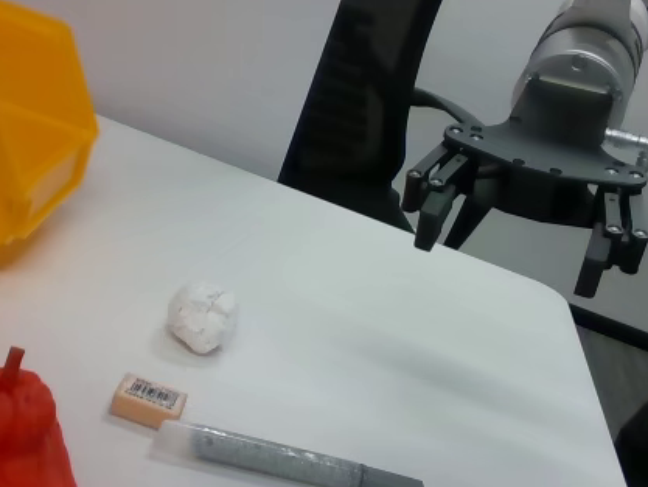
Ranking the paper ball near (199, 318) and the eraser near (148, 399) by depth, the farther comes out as the paper ball.
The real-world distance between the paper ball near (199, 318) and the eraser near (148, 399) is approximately 79 mm.
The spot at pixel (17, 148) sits 593 mm from the camera.
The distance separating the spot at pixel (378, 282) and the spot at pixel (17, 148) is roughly 274 mm.
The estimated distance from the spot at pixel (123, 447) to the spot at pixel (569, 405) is 326 mm.
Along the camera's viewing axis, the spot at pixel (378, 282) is 707 mm out.
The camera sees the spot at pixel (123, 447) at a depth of 425 mm.
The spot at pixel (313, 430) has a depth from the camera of 493 mm.
